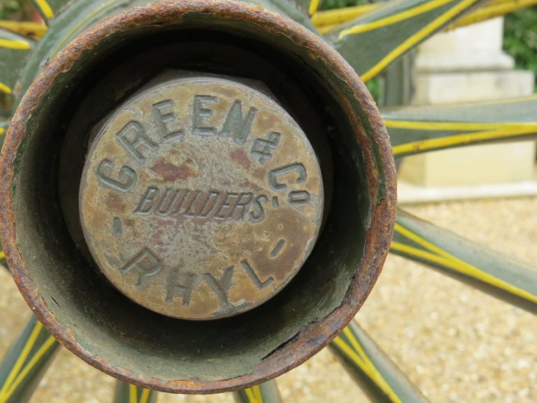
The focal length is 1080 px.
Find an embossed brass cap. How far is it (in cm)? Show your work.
Position in the image: (201, 197)
Endpoints: (154, 310), (246, 83)
Size in the image = sqrt((246 - 154)^2 + (310 - 83)^2) = 245 px
Actual size: about 8.6 cm
Depth = focal length * actual size / size in the image = 1080 * 8.6 / 245 = 37.9 cm
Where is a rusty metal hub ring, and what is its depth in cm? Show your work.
Position in the image: (131, 323)
Endpoints: (0, 224), (393, 181)
Size in the image = sqrt((393 - 0)^2 + (224 - 181)^2) = 395 px
Actual size: about 14.5 cm
Depth = focal length * actual size / size in the image = 1080 * 14.5 / 395 = 39.6 cm
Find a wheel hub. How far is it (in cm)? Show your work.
Position in the image: (197, 200)
Endpoints: (9, 266), (379, 123)
Size in the image = sqrt((379 - 9)^2 + (266 - 123)^2) = 397 px
Actual size: about 14.1 cm
Depth = focal length * actual size / size in the image = 1080 * 14.1 / 397 = 38.4 cm
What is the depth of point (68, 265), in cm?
42.5
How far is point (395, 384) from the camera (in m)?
0.470
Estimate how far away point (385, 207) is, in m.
0.372
